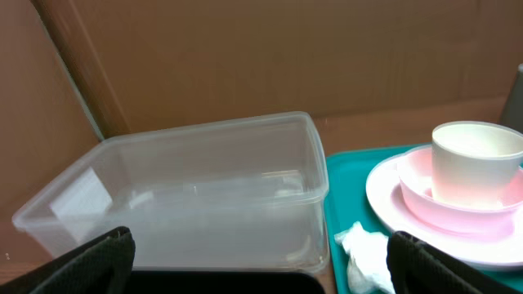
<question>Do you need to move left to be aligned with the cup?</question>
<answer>no</answer>
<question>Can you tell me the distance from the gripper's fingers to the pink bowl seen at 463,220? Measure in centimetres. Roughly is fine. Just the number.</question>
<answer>26</answer>
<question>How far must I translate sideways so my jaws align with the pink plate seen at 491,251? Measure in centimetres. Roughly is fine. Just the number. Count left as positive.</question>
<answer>-21</answer>
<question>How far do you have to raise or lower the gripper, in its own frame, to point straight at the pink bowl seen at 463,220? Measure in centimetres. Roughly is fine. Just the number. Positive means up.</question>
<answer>-11</answer>
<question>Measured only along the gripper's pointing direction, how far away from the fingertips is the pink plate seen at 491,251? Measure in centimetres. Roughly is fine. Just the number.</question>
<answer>11</answer>
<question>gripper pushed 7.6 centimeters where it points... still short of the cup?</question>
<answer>yes</answer>
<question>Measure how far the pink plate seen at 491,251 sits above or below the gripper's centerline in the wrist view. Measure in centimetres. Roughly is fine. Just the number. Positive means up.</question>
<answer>-12</answer>
